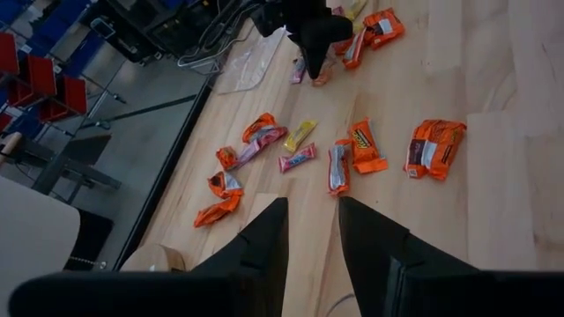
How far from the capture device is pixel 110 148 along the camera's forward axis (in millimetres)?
3181

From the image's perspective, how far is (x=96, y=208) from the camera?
260.7 cm

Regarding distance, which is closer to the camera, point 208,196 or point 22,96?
point 208,196

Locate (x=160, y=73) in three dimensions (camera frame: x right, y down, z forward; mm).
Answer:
(-1527, -1088, 3524)

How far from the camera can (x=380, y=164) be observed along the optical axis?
343 millimetres

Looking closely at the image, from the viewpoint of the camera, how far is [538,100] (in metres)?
0.29

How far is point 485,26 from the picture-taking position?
14.34 inches

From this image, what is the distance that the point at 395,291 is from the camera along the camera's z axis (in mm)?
62

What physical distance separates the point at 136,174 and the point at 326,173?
254.2 cm

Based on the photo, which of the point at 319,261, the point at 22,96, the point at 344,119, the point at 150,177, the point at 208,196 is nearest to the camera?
the point at 319,261

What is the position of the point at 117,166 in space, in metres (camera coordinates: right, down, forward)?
(-1.661, 0.058, 2.832)

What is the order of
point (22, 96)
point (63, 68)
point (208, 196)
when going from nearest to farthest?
point (208, 196) → point (22, 96) → point (63, 68)

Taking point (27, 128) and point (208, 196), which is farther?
point (27, 128)

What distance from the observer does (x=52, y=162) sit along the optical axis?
2296 mm

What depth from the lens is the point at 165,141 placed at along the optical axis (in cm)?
255.2

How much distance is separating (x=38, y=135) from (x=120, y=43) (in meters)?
1.58

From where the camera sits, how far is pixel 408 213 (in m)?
0.30

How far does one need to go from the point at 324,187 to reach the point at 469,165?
0.16 metres

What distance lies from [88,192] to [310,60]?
10.514 ft

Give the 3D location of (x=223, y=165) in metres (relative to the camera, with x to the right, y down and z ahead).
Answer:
(-0.103, 0.007, 0.488)

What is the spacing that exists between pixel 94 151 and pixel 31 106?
2.800 feet

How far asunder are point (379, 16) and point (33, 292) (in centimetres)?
53.1

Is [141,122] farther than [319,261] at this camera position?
Yes
